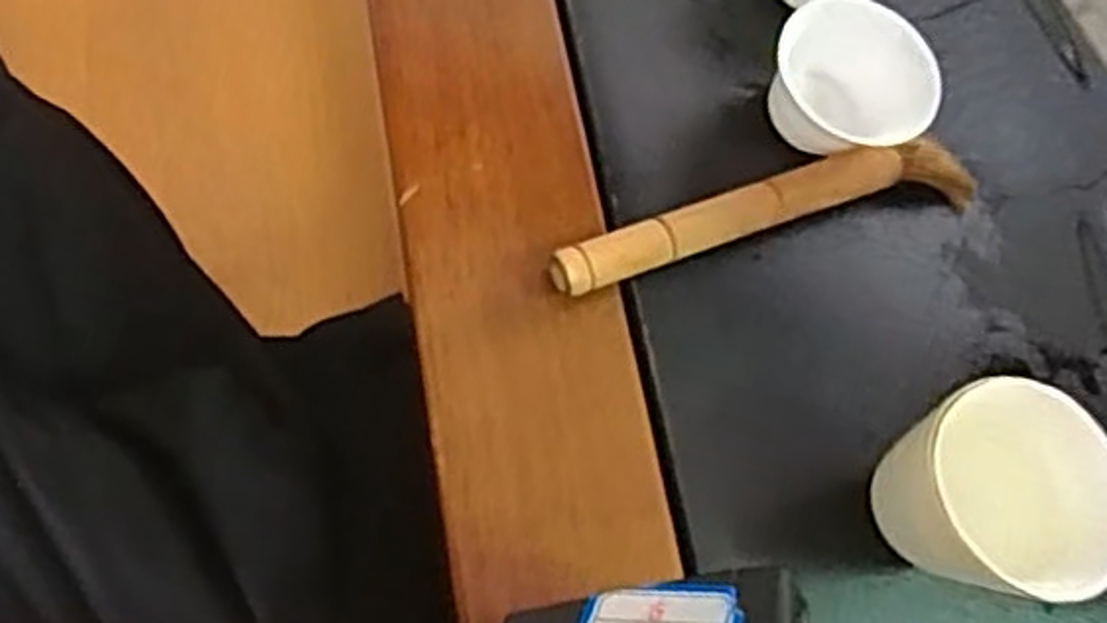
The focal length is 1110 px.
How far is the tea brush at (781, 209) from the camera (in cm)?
35.1
